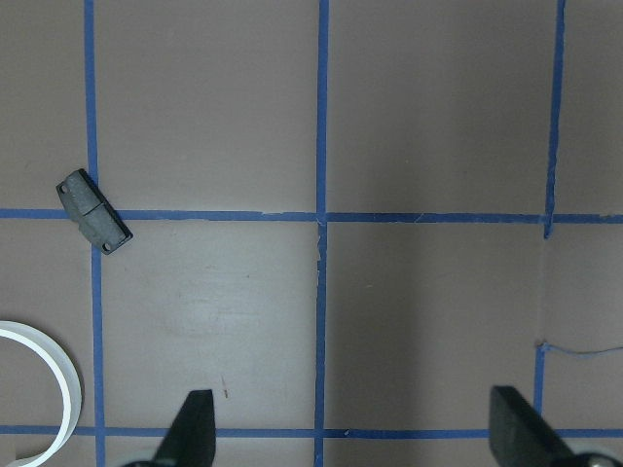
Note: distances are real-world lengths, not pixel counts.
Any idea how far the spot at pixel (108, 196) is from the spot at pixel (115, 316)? 13.0 centimetres.
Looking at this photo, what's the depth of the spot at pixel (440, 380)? 49.6 centimetres.
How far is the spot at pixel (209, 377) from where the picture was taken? 49.4 centimetres.
